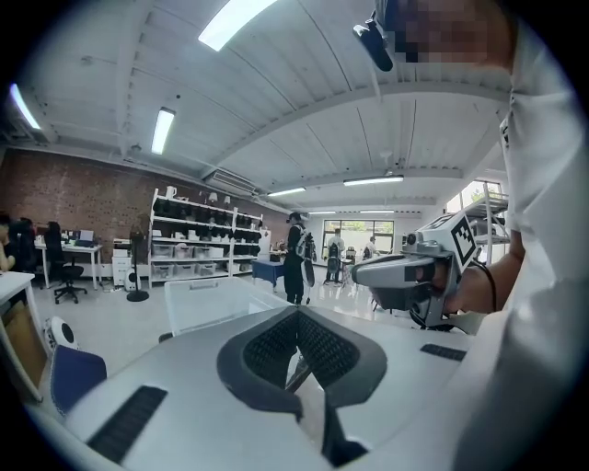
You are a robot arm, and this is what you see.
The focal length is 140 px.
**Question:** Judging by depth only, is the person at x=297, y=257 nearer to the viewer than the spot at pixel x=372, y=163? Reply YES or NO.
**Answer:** YES

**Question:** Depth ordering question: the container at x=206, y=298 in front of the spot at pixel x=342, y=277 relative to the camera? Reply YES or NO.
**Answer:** YES

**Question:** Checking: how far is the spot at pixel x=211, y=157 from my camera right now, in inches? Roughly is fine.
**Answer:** Its depth is about 104 inches.

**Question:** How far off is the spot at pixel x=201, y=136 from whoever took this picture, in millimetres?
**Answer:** Close to 1892 millimetres.

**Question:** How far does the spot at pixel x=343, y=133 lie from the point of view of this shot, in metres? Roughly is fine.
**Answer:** Roughly 1.80 metres from the viewpoint.

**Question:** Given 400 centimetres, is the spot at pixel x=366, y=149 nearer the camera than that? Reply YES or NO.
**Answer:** YES

